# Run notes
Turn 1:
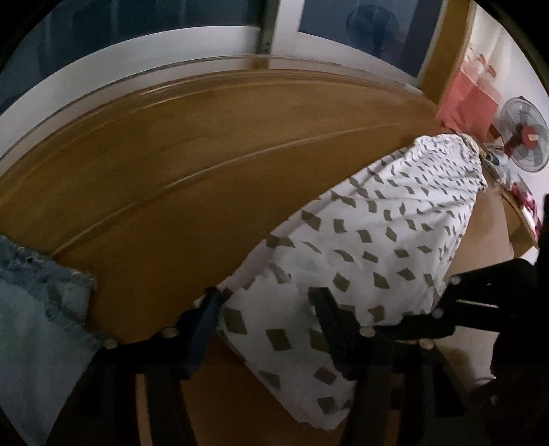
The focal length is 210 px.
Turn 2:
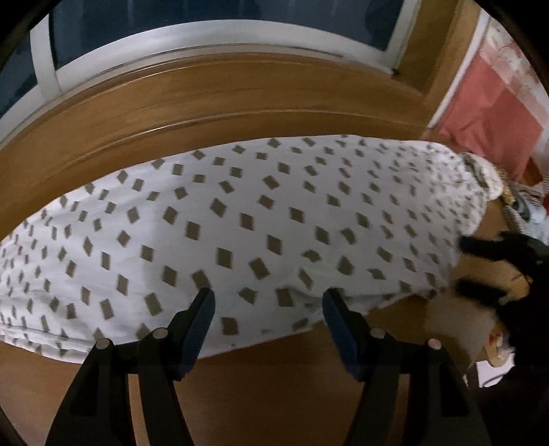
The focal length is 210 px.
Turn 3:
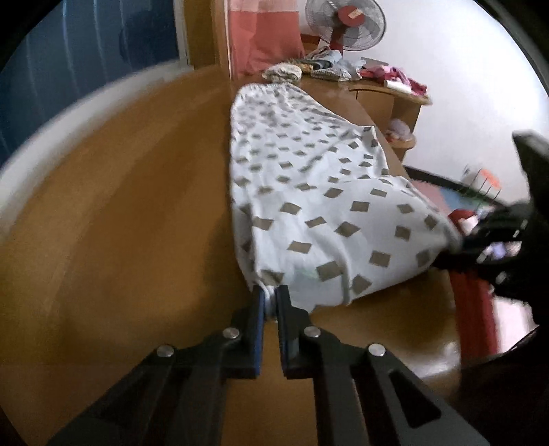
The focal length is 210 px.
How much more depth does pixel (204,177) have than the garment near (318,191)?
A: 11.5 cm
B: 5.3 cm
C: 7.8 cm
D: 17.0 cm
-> B
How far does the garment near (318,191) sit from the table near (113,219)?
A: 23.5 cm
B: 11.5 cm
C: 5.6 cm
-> A
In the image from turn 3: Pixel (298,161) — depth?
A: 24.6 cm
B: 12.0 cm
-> A
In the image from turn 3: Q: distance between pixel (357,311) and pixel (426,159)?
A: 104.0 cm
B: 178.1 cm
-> B
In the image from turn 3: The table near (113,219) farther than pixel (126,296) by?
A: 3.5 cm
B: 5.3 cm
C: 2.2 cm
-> B
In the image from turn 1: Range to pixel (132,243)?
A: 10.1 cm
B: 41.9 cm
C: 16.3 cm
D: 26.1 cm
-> C
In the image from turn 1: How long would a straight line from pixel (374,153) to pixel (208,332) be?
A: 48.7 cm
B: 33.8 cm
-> B
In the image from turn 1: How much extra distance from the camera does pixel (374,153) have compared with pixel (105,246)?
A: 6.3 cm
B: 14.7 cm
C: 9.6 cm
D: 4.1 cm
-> B
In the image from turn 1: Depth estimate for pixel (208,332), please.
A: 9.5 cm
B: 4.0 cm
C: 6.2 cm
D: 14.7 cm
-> A
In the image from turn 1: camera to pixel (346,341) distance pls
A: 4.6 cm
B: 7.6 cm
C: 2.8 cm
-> B
